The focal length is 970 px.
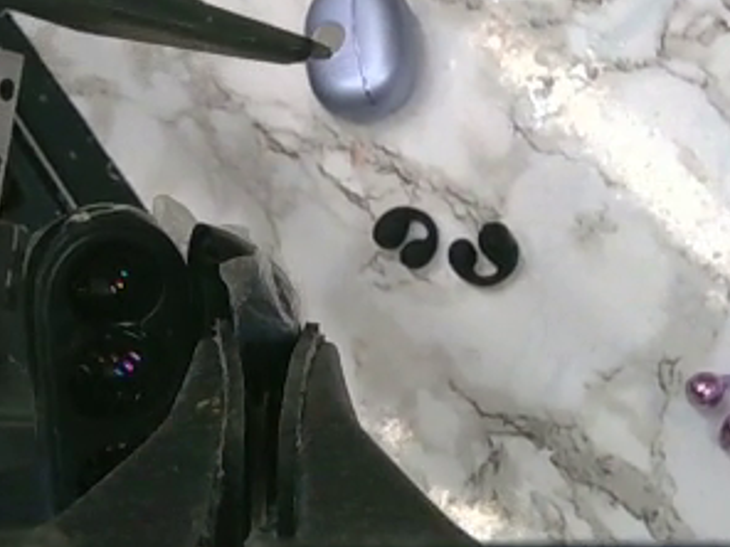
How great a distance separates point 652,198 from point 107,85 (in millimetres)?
271

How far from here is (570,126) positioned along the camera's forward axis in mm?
379

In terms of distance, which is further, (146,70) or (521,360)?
(146,70)

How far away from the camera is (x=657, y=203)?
36.1 cm

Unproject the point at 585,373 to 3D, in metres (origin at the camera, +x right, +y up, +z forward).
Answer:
(0.080, -0.036, 0.358)

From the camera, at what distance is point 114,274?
5.66 inches

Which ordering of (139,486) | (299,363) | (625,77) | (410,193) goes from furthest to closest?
(410,193)
(625,77)
(299,363)
(139,486)

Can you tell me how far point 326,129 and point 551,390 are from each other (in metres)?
0.15

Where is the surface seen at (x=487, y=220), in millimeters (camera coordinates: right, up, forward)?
(48, 21, 385)

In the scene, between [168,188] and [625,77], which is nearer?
[625,77]

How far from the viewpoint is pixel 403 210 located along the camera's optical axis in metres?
0.39

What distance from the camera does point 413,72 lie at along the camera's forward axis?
401mm

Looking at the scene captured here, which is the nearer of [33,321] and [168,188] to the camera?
[33,321]

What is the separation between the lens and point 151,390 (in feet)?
0.49

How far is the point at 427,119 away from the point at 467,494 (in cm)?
15.1

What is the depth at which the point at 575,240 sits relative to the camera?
0.37 m

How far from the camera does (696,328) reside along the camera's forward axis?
13.65 inches

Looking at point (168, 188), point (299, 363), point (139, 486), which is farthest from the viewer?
point (168, 188)

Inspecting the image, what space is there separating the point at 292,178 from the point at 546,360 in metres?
0.14

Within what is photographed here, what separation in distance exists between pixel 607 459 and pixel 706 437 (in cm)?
3.4

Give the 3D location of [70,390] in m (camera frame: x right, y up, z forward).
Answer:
(-0.044, -0.017, 0.144)

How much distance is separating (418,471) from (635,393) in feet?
0.28

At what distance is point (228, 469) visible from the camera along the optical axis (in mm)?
94
